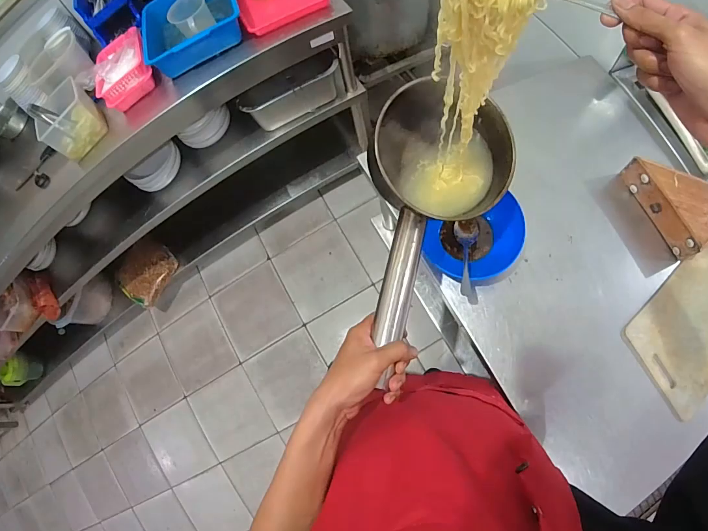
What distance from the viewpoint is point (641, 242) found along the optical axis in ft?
1.94

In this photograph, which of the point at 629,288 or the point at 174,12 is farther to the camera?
the point at 174,12

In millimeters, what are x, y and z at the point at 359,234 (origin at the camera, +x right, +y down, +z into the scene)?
(21, -120, 1565)

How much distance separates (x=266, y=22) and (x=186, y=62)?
206 millimetres

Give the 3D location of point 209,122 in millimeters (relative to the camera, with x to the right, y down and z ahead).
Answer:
(-427, -418, 1061)

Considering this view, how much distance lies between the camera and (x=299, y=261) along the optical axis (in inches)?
61.57

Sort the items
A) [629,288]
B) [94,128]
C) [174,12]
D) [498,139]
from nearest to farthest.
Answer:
[498,139]
[629,288]
[174,12]
[94,128]

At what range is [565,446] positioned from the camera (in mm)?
526

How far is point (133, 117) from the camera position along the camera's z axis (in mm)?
836

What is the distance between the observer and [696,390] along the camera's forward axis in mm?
498

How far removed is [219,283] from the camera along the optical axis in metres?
1.62

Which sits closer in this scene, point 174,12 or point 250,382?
point 174,12

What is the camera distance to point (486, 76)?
321mm

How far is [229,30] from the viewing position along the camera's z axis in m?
0.75

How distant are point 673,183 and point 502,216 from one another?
0.34m

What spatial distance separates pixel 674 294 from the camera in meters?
0.55

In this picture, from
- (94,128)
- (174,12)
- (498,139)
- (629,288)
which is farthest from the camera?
(94,128)

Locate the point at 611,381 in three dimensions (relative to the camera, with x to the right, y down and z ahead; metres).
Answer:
(0.420, 0.187, 0.539)

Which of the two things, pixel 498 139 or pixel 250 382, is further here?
pixel 250 382

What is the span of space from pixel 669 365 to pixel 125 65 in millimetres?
1307

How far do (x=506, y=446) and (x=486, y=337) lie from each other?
0.26 metres

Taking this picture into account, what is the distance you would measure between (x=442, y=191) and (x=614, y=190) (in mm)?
386

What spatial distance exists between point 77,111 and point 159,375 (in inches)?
45.61
